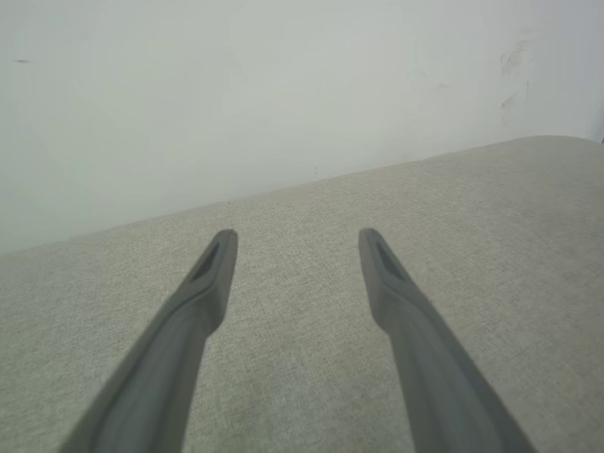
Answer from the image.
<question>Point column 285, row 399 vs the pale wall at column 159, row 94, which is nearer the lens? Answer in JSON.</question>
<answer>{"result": "point column 285, row 399"}</answer>
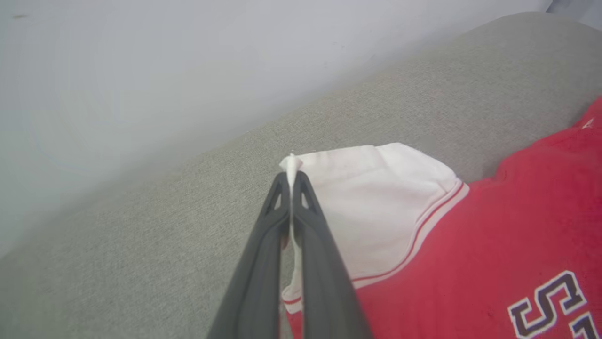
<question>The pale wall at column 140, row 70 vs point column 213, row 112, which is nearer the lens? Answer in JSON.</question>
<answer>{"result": "pale wall at column 140, row 70"}</answer>
